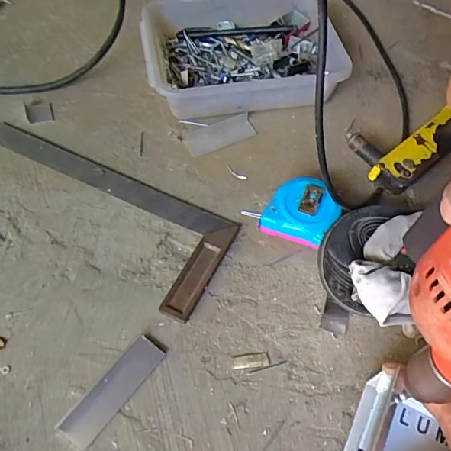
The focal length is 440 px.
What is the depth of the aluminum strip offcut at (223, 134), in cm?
50.2
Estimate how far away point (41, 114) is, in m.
0.503
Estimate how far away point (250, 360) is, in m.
0.377
